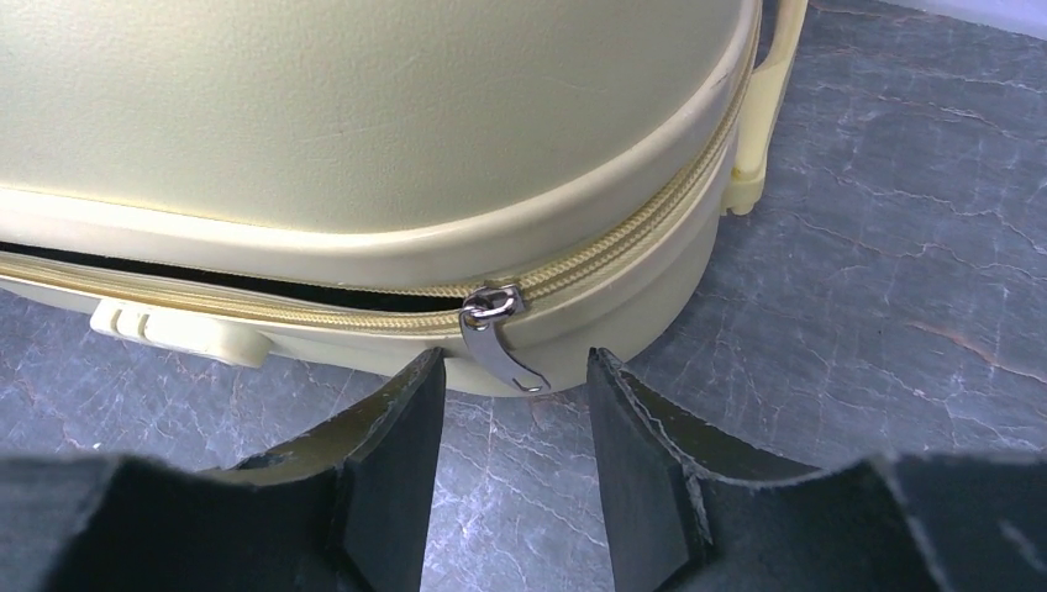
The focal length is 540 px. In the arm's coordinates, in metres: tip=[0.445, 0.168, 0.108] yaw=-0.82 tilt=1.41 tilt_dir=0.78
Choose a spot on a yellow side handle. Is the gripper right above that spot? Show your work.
Yellow side handle: at (768, 80)
Going straight down, the gripper lands at: (515, 357)
Gap right in the picture ≈ 0.102 m
Gap up in the picture ≈ 0.133 m
Picture right, in the arm's axes = (cos(yaw), sin(yaw)) = (cos(-0.82), sin(-0.82)) = (0.682, -0.731)
Picture up, in the arm's axes = (-sin(yaw), cos(yaw)) = (0.731, 0.682)
Move = gap right × picture right + gap up × picture up = 0.102 × (0.682, -0.731) + 0.133 × (0.731, 0.682) = (0.167, 0.016) m
Goal = tip + move = (0.445, 0.168) + (0.167, 0.016) = (0.612, 0.184) m
Distance to move = √(0.167² + 0.016²) = 0.168 m
Lined up (within 0.02 m)? 0.168 ≥ 0.02, so no
